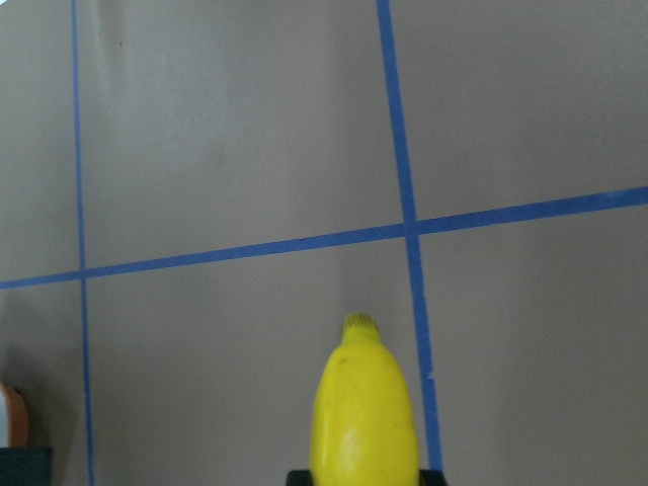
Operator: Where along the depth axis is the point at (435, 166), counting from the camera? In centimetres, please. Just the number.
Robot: 32.9
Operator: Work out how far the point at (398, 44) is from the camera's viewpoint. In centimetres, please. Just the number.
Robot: 34.7
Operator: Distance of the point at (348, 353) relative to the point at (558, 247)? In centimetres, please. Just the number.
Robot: 17.9
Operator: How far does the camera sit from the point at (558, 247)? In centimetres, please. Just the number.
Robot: 28.7
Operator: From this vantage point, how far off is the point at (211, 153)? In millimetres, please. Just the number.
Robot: 441
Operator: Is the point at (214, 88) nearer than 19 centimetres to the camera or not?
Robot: No.
